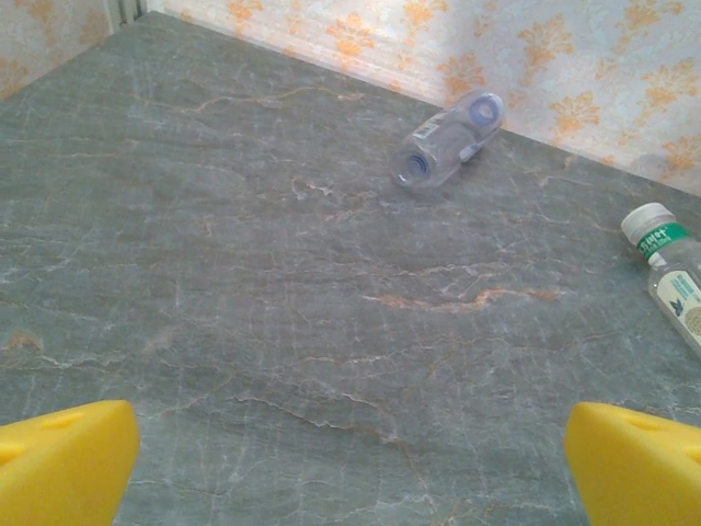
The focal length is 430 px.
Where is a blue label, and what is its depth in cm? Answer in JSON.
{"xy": [484, 110], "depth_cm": 44.8}
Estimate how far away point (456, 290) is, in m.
0.345
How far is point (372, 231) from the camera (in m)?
0.368
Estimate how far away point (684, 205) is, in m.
0.502
